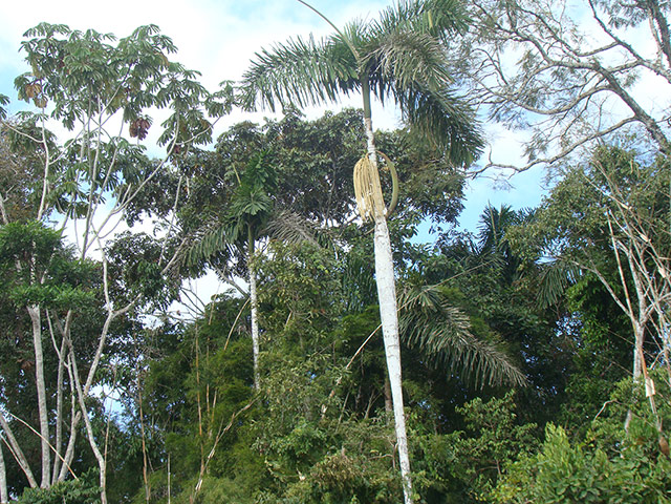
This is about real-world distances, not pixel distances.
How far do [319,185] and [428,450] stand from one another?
330 inches

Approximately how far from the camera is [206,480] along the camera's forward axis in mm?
7988

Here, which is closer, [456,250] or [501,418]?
[501,418]

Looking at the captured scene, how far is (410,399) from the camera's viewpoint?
31.7 feet

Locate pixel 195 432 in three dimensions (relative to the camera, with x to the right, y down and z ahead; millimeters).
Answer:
(-2171, 2789, 9367)

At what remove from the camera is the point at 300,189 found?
48.8 feet

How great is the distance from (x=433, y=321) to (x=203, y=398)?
3829mm

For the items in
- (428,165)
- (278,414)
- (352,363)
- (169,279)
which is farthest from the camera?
(428,165)

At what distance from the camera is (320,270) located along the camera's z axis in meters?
8.89

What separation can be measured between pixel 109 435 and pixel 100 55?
22.0ft

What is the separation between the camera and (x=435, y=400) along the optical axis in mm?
9727

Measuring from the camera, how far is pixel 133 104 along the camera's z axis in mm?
11953

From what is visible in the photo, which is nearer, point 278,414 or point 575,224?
point 278,414

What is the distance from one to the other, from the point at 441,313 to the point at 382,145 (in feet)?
22.4

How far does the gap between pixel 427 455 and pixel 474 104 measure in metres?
7.80

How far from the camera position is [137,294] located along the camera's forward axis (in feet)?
36.3

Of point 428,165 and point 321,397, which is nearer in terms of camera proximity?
point 321,397

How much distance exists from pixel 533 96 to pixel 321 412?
27.1 feet

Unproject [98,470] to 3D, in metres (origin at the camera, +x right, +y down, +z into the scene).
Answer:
(-3.82, 3.52, 9.72)

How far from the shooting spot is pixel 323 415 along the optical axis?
7.29m

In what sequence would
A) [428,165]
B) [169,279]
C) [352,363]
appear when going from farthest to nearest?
[428,165] > [169,279] > [352,363]

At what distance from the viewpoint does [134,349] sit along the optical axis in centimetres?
1220

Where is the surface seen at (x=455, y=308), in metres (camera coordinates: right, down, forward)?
(1.86, 0.87, 9.35)
